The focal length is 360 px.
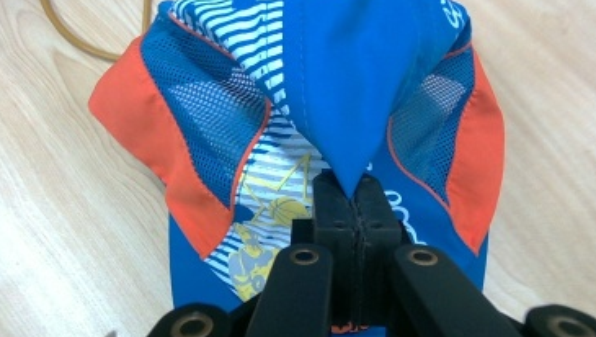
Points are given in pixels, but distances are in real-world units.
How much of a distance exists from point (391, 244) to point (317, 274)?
0.072 feet

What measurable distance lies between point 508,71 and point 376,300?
0.23 m

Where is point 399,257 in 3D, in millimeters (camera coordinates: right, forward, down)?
(21, 71, 18)

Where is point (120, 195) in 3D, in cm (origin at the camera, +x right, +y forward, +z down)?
(-11.3, 22.9, 1.7)

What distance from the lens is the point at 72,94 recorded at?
0.806 feet

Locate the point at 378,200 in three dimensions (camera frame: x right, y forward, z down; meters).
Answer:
(0.021, 0.092, 0.008)

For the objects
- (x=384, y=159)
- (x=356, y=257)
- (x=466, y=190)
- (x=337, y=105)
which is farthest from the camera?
(x=466, y=190)

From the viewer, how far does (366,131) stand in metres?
0.10

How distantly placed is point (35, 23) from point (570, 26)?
1.245 ft

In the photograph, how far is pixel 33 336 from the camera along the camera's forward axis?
0.21 meters

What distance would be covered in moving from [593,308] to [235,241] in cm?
22.0

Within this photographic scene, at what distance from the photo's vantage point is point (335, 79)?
0.349 feet

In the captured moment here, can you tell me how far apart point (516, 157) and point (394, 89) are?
0.17 m

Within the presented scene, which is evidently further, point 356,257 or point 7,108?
point 7,108

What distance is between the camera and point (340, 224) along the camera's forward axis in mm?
82

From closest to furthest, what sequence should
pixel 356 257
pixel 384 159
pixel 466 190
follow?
pixel 356 257 < pixel 384 159 < pixel 466 190

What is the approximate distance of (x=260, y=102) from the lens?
0.13 m

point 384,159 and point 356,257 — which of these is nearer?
point 356,257

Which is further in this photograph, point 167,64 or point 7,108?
point 7,108

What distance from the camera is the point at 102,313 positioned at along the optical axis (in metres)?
0.21

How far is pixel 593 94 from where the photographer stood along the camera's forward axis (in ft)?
0.77

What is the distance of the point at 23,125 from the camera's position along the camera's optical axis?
0.24m

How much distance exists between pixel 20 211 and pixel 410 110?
242 mm
